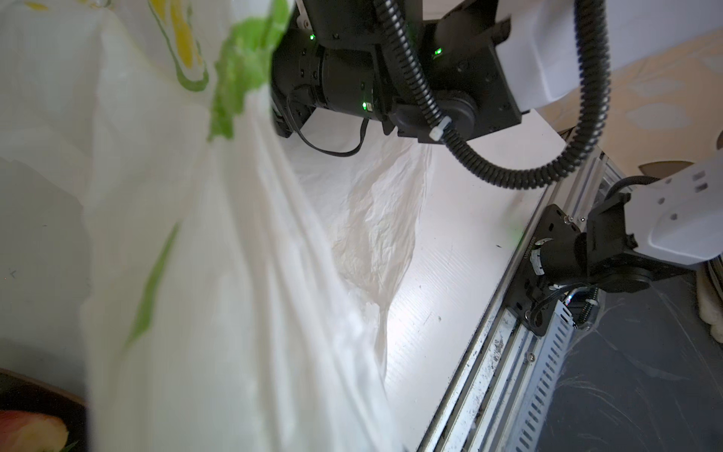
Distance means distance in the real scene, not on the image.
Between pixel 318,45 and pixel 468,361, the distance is 35.3 cm.
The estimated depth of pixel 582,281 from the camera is 32.4 cm.
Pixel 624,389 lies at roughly 37.3 cm from the camera.
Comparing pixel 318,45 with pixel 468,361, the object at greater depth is pixel 468,361.
